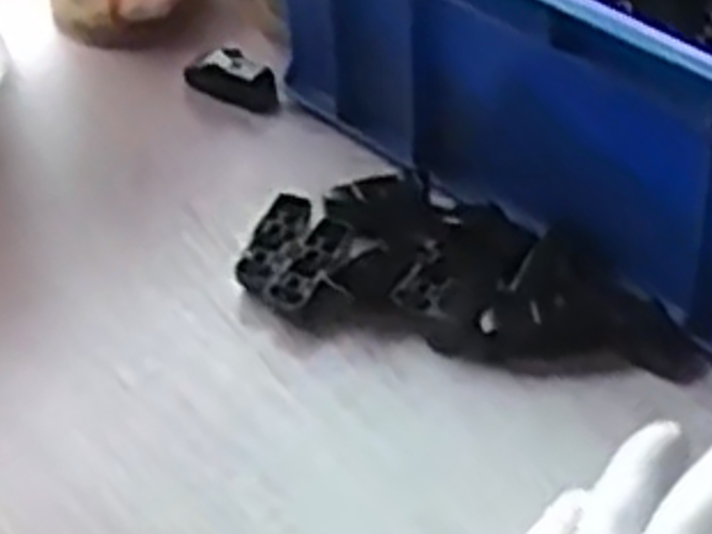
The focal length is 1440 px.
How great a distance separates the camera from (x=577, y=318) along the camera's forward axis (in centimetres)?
55.2

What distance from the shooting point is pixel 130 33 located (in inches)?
27.88

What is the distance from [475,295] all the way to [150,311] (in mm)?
132

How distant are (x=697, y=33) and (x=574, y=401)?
206 millimetres

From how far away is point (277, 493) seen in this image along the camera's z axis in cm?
51.0

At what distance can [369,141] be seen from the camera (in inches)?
25.86

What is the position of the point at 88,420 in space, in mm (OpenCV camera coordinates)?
(-99, 57, 530)

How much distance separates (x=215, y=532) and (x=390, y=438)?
0.075 m

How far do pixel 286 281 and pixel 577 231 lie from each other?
4.57 inches

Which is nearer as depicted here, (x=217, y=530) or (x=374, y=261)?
(x=217, y=530)

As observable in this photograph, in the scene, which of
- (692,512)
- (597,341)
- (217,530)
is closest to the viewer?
(692,512)

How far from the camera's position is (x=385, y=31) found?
61.4cm

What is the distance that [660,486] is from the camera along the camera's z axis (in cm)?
44.5

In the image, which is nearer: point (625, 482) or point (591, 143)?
point (625, 482)

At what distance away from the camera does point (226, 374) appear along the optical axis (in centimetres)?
54.5

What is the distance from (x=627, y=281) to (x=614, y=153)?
0.167 feet

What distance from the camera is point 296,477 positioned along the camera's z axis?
1.695 feet

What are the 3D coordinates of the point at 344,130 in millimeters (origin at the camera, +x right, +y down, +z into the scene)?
(-5, -64, 665)

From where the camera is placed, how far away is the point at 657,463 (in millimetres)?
457

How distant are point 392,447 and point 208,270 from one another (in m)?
0.119

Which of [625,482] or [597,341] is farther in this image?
[597,341]

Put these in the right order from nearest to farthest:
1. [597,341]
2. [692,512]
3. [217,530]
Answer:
1. [692,512]
2. [217,530]
3. [597,341]

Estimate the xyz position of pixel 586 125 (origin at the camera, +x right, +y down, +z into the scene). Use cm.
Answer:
(8.8, -5.4, 55.2)
